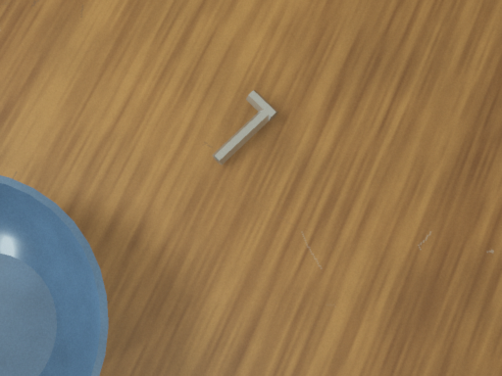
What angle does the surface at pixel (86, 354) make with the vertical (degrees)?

approximately 35 deg

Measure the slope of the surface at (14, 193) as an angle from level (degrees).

approximately 65 deg

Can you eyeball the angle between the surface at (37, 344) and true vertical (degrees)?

approximately 90 deg

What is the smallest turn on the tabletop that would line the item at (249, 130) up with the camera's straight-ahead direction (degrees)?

approximately 46 deg

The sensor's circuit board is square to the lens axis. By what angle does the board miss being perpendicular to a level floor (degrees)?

approximately 77 deg

